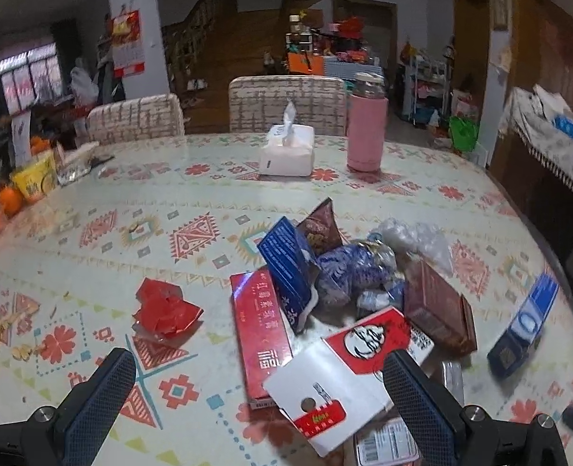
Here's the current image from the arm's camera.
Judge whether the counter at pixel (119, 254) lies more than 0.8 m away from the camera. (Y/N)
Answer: N
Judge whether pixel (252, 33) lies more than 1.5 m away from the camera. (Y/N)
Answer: Y
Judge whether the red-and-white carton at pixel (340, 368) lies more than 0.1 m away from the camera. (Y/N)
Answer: Y
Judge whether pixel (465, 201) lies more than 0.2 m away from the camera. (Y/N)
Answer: Y
